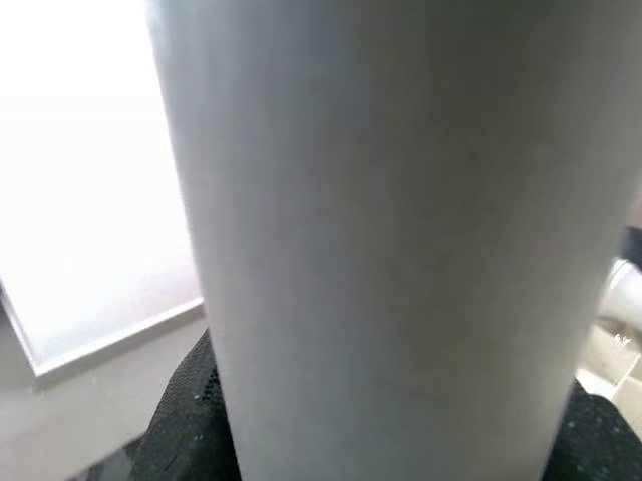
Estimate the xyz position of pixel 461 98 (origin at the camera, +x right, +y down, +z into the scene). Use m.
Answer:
(0.013, -0.013, 0.039)

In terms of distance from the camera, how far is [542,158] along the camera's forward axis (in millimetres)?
41

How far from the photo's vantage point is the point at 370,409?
5.6 centimetres

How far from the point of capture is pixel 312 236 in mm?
46

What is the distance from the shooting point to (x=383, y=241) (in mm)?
45

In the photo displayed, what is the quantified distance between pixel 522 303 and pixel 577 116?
0.071ft

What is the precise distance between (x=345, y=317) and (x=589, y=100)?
0.034 metres

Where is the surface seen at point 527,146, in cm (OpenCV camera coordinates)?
(2.0, -0.9, 4.0)

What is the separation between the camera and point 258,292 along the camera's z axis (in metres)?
0.052

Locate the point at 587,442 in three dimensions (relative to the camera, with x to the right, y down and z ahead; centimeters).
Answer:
(4.0, 3.0, 6.2)

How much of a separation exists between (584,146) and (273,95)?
32mm

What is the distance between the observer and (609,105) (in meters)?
0.041

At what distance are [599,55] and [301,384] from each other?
0.164 ft

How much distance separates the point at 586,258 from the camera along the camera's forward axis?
0.049m

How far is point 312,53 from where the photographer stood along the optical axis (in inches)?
1.52

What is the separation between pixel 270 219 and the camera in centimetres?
4.7

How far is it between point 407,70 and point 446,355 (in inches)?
1.34
